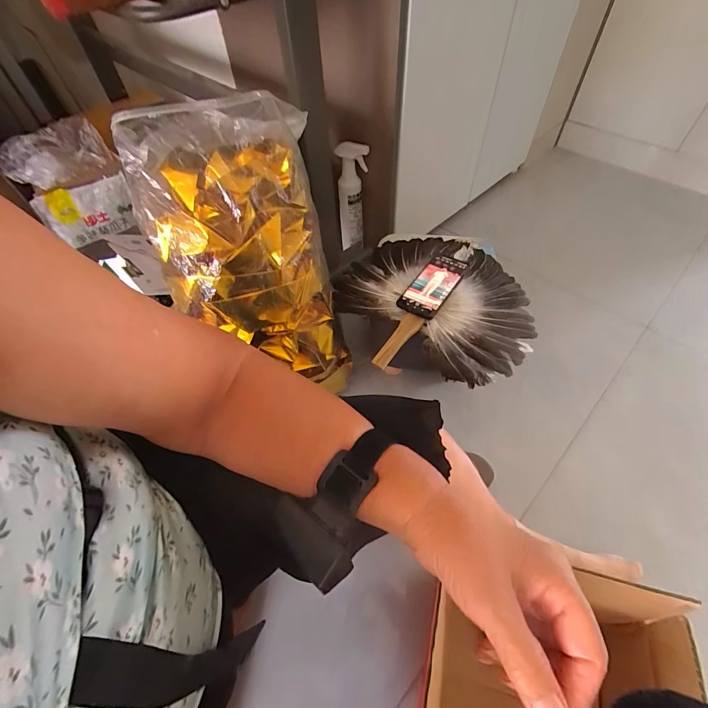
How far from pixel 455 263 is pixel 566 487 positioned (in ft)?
1.55

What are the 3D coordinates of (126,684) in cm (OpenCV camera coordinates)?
(-13.5, 19.6, 21.8)

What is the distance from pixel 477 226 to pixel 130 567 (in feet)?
4.18

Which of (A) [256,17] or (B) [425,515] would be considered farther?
(A) [256,17]

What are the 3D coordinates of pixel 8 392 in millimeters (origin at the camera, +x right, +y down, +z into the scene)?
(-181, 20, 192)

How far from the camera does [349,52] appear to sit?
0.72 meters

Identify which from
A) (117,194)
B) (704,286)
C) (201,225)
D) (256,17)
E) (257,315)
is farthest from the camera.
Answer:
(704,286)

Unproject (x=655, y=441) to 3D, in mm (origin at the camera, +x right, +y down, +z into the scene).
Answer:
(620, 181, 754)

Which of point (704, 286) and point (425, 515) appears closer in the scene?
point (425, 515)

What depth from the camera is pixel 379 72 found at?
0.73m

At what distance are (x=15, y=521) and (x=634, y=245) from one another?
5.577ft

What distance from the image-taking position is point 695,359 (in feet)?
2.91

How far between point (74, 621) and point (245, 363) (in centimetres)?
18.3

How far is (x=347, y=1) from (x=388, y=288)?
475 mm

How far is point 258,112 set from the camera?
509mm

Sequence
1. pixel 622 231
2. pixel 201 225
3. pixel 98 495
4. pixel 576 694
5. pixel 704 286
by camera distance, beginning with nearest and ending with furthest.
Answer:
pixel 576 694 < pixel 98 495 < pixel 201 225 < pixel 704 286 < pixel 622 231

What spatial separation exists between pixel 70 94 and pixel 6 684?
172.0cm

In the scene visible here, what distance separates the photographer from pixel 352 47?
0.71m

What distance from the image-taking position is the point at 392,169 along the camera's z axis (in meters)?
0.84

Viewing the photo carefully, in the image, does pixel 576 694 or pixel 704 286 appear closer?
pixel 576 694

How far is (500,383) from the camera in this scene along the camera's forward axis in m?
0.81

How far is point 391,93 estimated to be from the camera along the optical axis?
0.74 metres

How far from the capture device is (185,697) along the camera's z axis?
0.24 m
